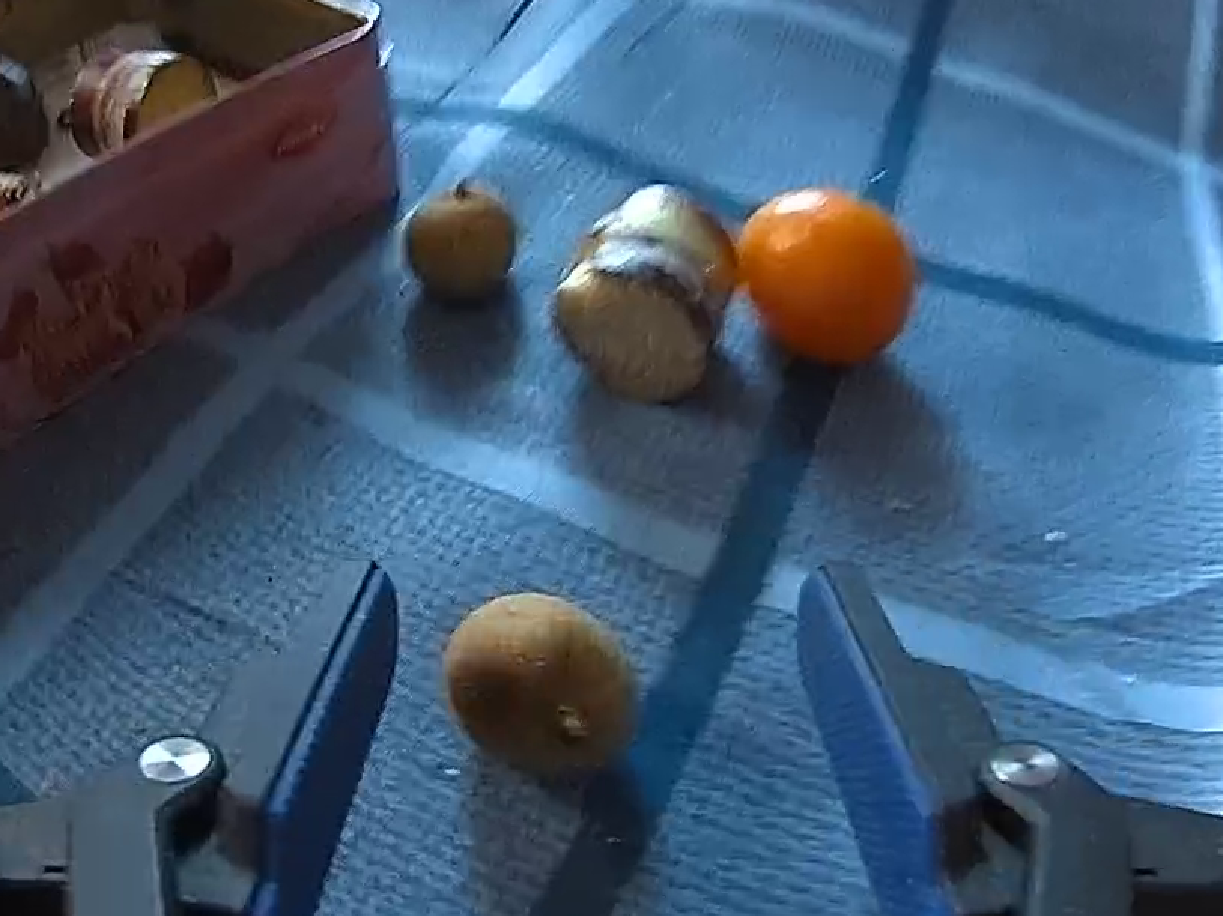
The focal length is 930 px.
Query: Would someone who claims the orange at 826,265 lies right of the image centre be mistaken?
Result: no
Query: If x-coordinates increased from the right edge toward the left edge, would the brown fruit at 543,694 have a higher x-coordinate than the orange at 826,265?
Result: yes
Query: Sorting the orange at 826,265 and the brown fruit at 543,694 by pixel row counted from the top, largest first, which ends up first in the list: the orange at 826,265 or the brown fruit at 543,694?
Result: the brown fruit
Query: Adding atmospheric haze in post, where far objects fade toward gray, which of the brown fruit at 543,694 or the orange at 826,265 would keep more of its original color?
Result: the brown fruit
